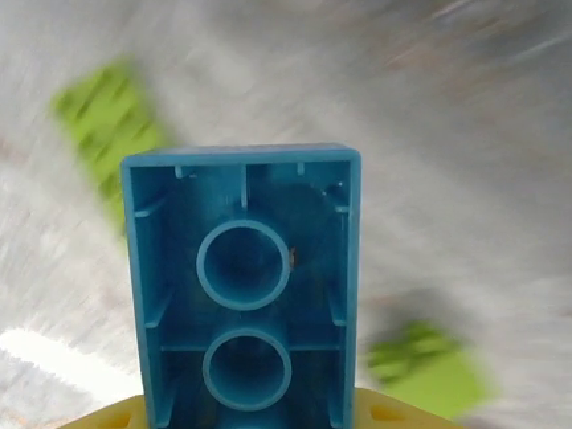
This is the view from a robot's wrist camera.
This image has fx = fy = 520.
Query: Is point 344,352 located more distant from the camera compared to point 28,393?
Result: no
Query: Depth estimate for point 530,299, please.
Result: about 19.6 centimetres
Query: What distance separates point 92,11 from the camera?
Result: about 18.9 centimetres
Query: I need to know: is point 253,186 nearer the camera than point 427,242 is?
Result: yes
